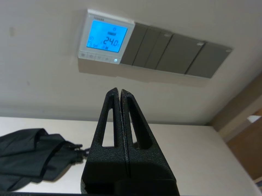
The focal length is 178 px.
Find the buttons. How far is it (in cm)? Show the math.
Location: (99, 57)
Edges: (78, 54), (120, 61)
Size in the image = sqrt((120 - 78)^2 + (61 - 54)^2) = 43 px
Actual size: about 8.4 cm
Depth = focal length * actual size / size in the image = 178 * 8.4 / 43 = 34.8 cm
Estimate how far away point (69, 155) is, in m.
0.319
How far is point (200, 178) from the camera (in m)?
0.425
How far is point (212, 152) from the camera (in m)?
0.503
